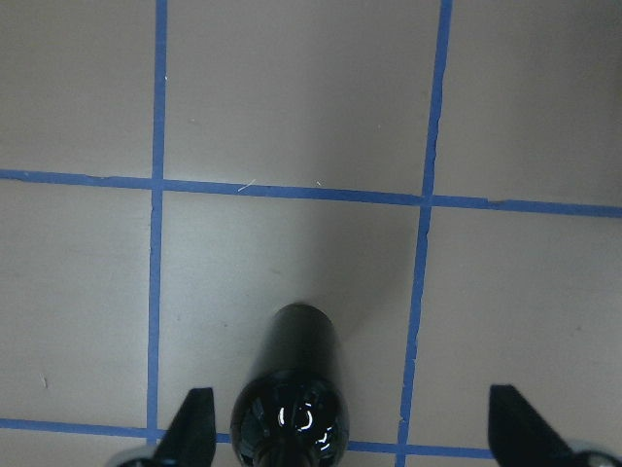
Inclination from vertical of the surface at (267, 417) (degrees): 39
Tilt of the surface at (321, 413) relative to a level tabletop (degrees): 46
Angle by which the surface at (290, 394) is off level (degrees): 54
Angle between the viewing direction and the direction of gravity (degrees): 7
